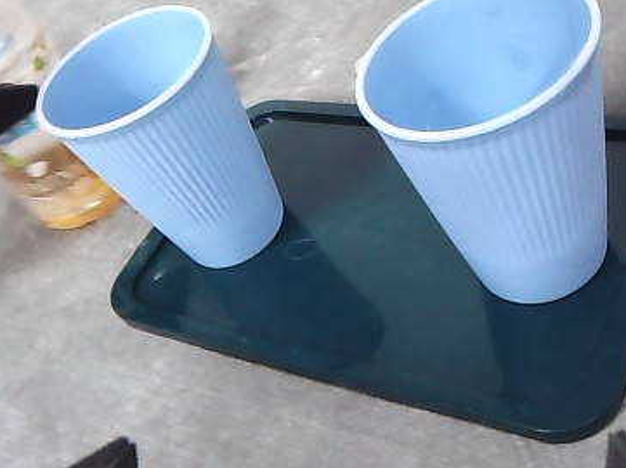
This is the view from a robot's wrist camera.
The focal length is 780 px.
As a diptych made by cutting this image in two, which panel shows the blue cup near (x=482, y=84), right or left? right
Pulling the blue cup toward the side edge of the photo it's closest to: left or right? right
